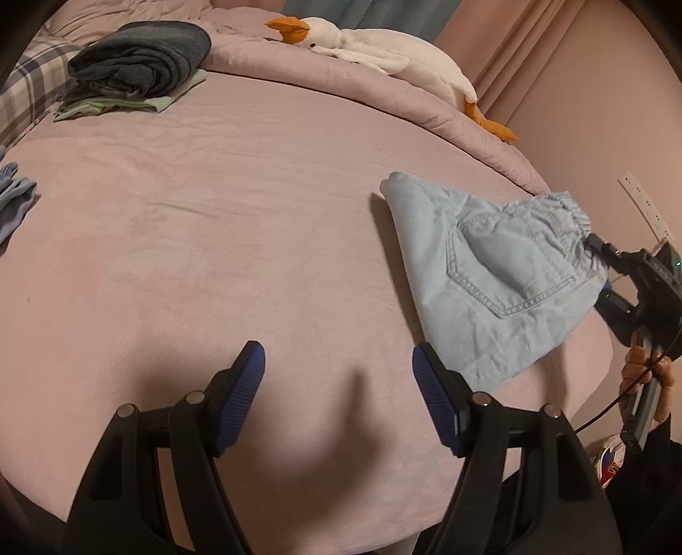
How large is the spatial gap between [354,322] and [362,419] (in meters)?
0.065

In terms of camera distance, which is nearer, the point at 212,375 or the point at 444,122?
the point at 212,375

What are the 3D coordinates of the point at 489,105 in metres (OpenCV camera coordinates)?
(0.902, -1.070, 1.159)

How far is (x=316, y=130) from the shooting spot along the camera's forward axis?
0.329 m

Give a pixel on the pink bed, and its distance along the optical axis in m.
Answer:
[213,239], 0.169 m

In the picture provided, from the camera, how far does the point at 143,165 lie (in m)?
0.178

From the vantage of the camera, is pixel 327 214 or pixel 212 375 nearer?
pixel 212 375

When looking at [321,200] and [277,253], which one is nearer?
[277,253]

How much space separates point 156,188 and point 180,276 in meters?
0.099

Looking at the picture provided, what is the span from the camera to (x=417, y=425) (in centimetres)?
14.9

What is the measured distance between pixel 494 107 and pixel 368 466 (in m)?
1.864

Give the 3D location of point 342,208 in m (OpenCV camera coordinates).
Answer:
(-0.001, -0.067, 0.243)

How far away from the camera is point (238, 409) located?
7.8 centimetres

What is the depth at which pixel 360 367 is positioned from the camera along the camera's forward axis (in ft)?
0.518

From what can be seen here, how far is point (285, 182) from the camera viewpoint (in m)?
0.235

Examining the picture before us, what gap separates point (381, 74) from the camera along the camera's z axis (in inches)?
19.35

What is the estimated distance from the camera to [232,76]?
1.211 feet

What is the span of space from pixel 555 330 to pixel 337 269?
190 millimetres

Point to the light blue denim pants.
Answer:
(490, 273)
